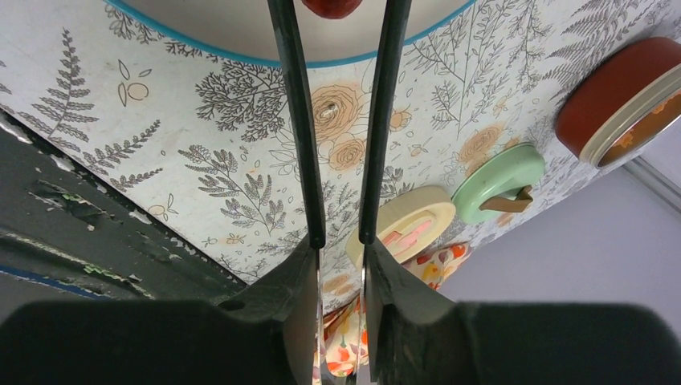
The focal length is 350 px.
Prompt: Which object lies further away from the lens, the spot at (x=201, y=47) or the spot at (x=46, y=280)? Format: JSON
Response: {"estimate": "spot at (x=46, y=280)"}

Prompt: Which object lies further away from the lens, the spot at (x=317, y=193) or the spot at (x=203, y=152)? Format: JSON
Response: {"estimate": "spot at (x=203, y=152)"}

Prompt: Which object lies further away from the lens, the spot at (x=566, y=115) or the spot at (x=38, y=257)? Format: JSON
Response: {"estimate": "spot at (x=566, y=115)"}

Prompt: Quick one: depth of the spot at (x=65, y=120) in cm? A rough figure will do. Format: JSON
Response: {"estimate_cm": 13}

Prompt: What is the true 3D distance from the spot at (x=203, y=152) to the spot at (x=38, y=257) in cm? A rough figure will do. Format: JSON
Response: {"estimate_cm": 10}

